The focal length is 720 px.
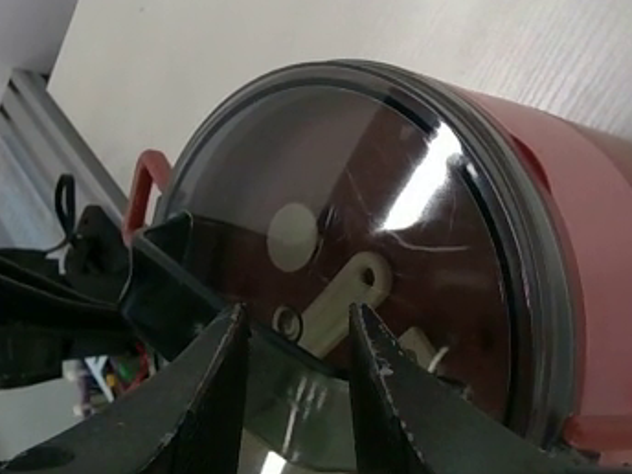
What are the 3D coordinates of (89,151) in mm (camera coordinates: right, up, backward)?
(-195, 73, -614)

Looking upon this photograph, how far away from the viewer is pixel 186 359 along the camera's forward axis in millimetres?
109

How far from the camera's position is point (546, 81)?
33.5 cm

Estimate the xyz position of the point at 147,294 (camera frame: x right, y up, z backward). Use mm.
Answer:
(-44, -15, -187)

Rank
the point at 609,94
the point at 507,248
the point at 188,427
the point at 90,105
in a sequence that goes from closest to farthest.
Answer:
the point at 188,427 → the point at 507,248 → the point at 609,94 → the point at 90,105

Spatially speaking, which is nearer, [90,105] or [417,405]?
[417,405]

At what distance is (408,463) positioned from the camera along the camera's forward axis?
74 mm

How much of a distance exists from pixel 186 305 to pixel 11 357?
30.8 centimetres

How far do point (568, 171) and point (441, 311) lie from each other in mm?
51

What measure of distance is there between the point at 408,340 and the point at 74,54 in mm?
535

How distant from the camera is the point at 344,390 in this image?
15.4 cm

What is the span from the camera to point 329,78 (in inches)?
7.35

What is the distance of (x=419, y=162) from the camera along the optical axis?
0.571ft

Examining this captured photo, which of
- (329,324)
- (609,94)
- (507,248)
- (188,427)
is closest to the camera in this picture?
(188,427)

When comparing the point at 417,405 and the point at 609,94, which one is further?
the point at 609,94

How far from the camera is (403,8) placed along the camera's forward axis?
39.0cm

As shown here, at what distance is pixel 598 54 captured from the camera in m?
0.318

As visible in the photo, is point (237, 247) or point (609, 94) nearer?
point (237, 247)

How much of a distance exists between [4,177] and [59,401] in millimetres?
233

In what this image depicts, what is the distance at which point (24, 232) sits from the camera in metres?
0.680

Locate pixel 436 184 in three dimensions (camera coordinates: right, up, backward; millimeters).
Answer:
(28, 12, -171)

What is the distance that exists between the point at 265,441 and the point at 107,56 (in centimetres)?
50.2

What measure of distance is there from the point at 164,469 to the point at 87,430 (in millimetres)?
18
